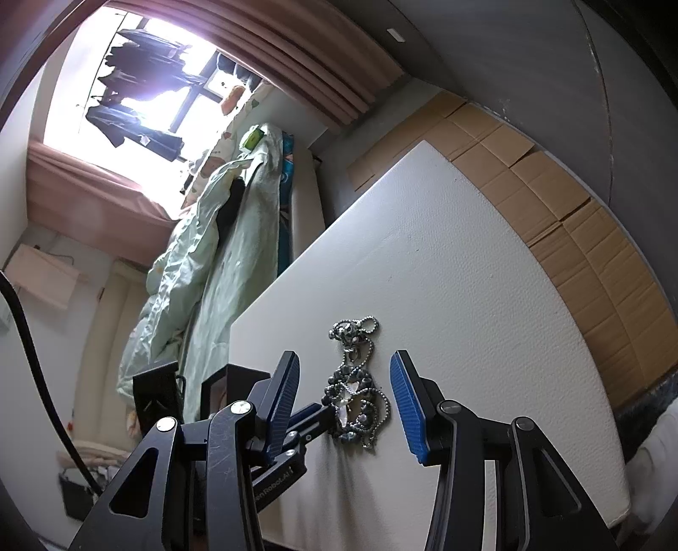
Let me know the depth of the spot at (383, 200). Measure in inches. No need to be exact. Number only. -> 10
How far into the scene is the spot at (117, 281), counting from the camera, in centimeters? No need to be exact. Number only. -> 181
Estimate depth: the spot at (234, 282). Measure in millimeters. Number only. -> 555
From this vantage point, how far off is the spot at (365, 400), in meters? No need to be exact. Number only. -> 0.19
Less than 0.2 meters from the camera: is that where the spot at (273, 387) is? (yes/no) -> yes
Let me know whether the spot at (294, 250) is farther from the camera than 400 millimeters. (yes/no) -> yes
